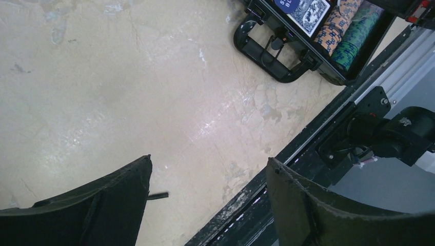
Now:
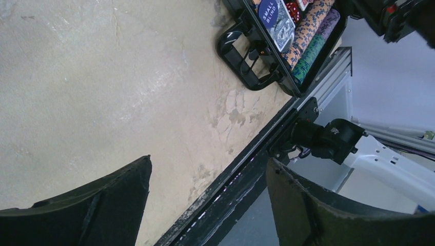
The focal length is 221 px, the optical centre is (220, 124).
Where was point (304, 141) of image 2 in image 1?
[364, 139]
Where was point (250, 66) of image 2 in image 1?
[275, 56]
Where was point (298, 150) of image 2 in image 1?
[360, 151]
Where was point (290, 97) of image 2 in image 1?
[342, 88]
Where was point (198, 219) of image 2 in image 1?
[236, 221]
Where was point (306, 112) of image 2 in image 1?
[369, 105]
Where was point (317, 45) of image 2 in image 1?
[365, 22]
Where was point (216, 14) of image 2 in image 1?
[230, 10]
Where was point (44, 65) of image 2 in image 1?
[85, 74]
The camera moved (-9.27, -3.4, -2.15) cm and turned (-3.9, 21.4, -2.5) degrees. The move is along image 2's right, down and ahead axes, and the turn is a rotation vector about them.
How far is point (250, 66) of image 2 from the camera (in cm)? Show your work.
In image 1: (275, 56)
Lens distortion: small
Corrected for the turn = (275, 56) rotated by (3.9, -21.4, 2.5) degrees = (195, 42)
Parallax in x = 195 − 250 = -55 px
Pixels from centre = 195 − 220 = -25 px
Depth = (focal length × move right − pixels from centre × move ahead) / parallax = (221 × (-9.27) − (-25) × (-2.15)) / (-55) = (-2048.67 − 53.75) / (-55) = -2102.42 / (-55) = 38.2 cm
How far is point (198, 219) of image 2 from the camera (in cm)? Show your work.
In image 1: (236, 221)
Lens distortion: small
Corrected for the turn = (236, 221) rotated by (3.9, -21.4, 2.5) degrees = (148, 206)
Parallax in x = 148 − 198 = -50 px
Pixels from centre = 148 − 220 = -72 px
Depth = (focal length × move right − pixels from centre × move ahead) / parallax = (221 × (-9.27) − (-72) × (-2.15)) / (-50) = (-2048.67 − 154.8) / (-50) = -2203.47 / (-50) = 44.1 cm
